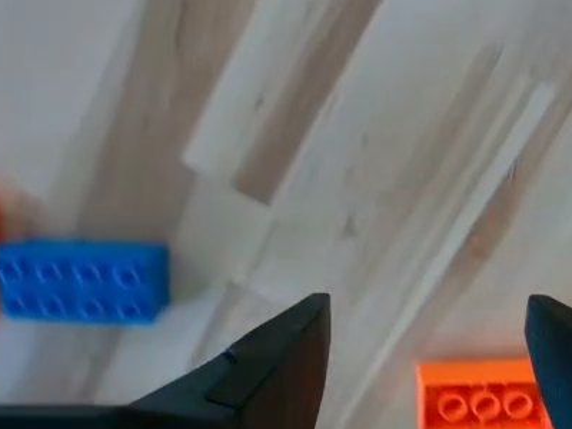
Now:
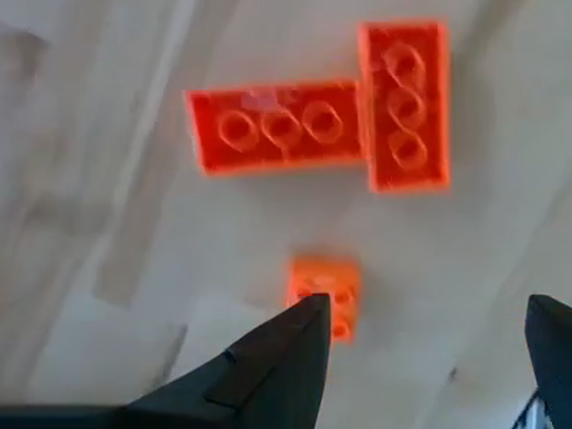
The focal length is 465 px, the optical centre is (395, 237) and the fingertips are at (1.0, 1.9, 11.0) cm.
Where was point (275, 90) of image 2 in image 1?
[488, 384]
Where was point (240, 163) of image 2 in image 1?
out of view
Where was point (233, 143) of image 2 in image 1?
[447, 416]
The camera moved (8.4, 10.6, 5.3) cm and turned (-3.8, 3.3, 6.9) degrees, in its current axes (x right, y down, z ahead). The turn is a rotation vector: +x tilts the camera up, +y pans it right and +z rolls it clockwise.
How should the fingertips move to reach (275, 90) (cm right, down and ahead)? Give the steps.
Match in image 1: (488, 384)
Lens distortion: small
Without the rotation = (488, 384) rotated by (3.8, -3.3, -6.9) degrees = (474, 339)
Parallax in y = 339 - 90 = 249 px
Pixels from centre = 339 - 237 = 102 px
Depth = (focal length * move down - pixels from centre * move ahead) / parallax = (465 * 10.6 - 102 * 5.3) / 249 = (4929 - 540.6) / 249 = 4388.4 / 249 = 17.6 cm
Right of the camera = (x - centre x) * depth / focal length = (275 - 395) * 17.6 / 465 = -4.5 cm
Down from the camera = (y - centre y) * depth / focal length = (90 - 237) * 17.6 / 465 = -5.6 cm
From the fingertips = (right, down, depth) - fingertips = (-4.5, -5.6, 17.6) - (1.0, 1.9, 11.0) = (-5.5, -7.5, 6.6) cm
Is that point where the fingertips would close? no
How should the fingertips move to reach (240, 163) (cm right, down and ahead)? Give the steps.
Match in image 1: out of view, so can't triangulate
Depth by eye ≈ 18.3 cm
Right of the camera = (x - centre x) * depth / focal length = (240 - 395) * 18.3 / 465 = -6.1 cm
Down from the camera = (y - centre y) * depth / focal length = (163 - 237) * 18.3 / 465 = -2.9 cm
From the fingertips = (right, down, depth) - fingertips = (-6.1, -2.9, 18.3) - (1.0, 1.9, 11.0) = (-7.1, -4.8, 7.3) cm
Is that point where the fingertips would close? no
